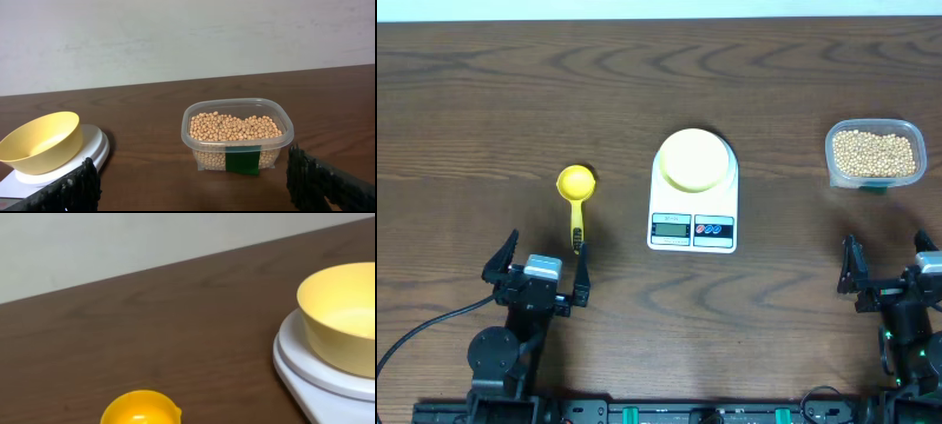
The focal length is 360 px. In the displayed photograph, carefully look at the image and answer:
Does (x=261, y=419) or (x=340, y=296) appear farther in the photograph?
(x=340, y=296)

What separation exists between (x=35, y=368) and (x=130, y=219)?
11.24 inches

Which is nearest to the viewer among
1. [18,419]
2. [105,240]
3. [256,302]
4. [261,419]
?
[261,419]

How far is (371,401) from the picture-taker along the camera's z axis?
0.292 metres

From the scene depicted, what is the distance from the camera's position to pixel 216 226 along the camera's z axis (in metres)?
0.621

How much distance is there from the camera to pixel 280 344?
1.168 feet

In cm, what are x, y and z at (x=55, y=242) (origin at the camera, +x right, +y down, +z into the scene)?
(-21.0, -12.1, 55.1)

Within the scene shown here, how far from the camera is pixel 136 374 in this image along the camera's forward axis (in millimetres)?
380

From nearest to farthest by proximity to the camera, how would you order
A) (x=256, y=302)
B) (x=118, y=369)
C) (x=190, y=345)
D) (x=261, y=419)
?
(x=261, y=419) < (x=118, y=369) < (x=190, y=345) < (x=256, y=302)

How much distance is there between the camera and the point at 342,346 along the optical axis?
28.6cm

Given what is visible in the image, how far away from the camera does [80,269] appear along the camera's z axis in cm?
58.5

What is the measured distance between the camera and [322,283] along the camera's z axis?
0.344 m

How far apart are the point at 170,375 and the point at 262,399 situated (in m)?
0.095

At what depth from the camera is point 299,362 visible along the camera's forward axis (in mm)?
325

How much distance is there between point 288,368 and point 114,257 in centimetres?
36.2

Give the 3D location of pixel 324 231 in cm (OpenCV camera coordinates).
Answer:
(23.1, -14.8, 66.1)

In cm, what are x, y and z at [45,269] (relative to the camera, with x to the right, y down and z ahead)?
(-23.4, -8.0, 56.8)

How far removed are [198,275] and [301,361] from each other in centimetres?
27.8

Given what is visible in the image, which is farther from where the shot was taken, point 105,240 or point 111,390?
point 105,240

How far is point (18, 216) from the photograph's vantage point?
0.516 m

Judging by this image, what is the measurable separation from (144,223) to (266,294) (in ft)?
0.744

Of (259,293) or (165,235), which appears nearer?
(259,293)

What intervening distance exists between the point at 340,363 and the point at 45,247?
1.475 ft
